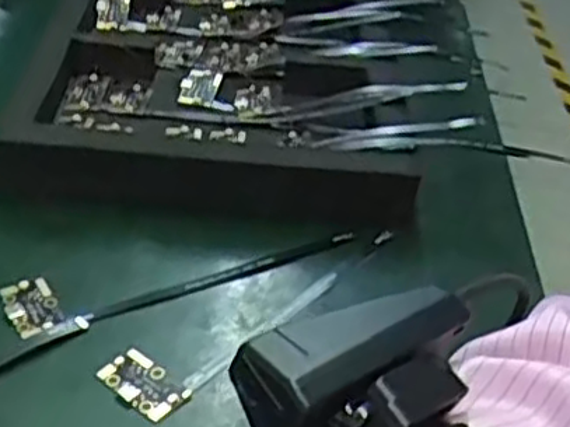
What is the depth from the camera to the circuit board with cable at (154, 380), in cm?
39.6
